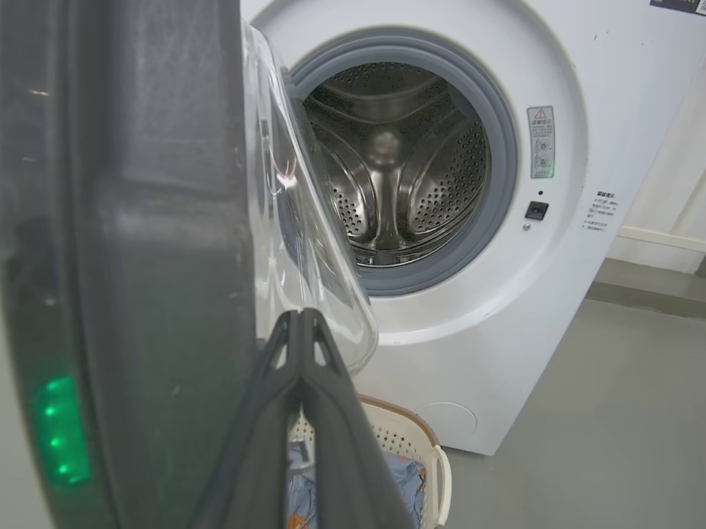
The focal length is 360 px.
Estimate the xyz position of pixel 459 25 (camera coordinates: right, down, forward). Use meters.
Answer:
(0.107, -0.242, 0.368)

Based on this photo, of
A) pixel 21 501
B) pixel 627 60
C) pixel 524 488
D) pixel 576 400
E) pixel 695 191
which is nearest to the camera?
pixel 627 60

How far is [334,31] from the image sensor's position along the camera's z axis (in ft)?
1.23

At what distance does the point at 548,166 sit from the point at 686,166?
3.784 feet

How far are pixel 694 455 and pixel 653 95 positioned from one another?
2.463 feet

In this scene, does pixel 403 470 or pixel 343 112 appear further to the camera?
pixel 343 112

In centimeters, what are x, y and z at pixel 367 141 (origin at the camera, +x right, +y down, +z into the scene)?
(2.8, -25.2, 74.6)

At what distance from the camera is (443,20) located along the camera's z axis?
1.203ft

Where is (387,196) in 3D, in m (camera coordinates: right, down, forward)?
(0.071, -0.140, 0.765)

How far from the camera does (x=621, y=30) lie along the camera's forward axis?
0.36 m

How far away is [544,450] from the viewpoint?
70.1 centimetres

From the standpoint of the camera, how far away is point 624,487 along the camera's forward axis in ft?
2.16

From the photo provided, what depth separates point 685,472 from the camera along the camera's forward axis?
2.309ft

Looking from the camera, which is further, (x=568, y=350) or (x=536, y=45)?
(x=568, y=350)

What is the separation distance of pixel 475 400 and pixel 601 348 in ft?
2.14

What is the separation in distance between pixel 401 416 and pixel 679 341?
103.4 cm

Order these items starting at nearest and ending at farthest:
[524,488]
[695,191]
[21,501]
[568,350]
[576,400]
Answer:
[21,501] < [524,488] < [576,400] < [568,350] < [695,191]

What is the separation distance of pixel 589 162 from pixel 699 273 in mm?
1485

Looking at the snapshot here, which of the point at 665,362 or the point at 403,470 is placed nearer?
the point at 403,470

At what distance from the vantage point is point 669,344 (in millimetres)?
1094

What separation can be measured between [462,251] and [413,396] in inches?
10.09

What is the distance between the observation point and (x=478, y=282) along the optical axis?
0.51 m

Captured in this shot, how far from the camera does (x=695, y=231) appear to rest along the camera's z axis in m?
1.30
